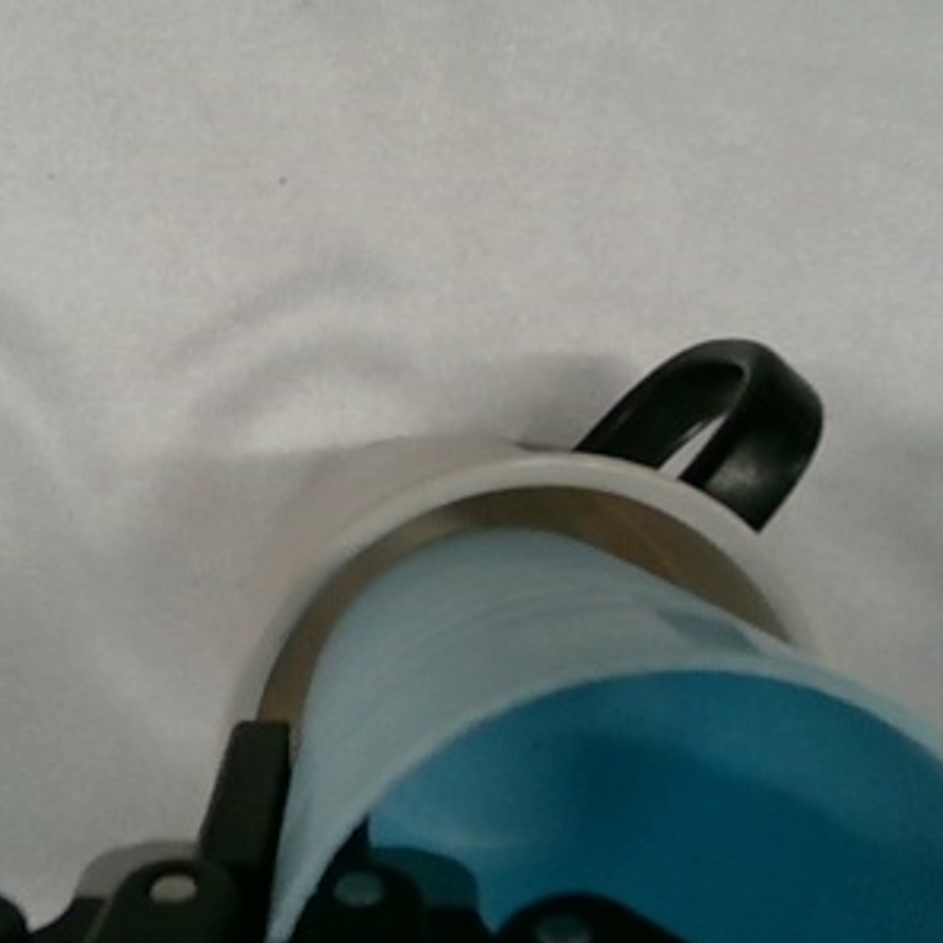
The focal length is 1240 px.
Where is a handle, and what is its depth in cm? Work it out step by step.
Pixel: (722, 430)
Opposite edges: (638, 382), (808, 461)
Span in pixels = √((808 − 638)² + (461 − 382)²) = 187 px
Real span ≈ 3.2 cm
Distance = focal length × real span / span in pixels = 1240 × 3.2 / 187 = 21.2 cm
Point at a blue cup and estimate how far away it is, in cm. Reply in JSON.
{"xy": [684, 833], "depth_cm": 17.3}
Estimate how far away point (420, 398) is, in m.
0.260
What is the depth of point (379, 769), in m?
0.122
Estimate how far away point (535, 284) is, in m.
0.262
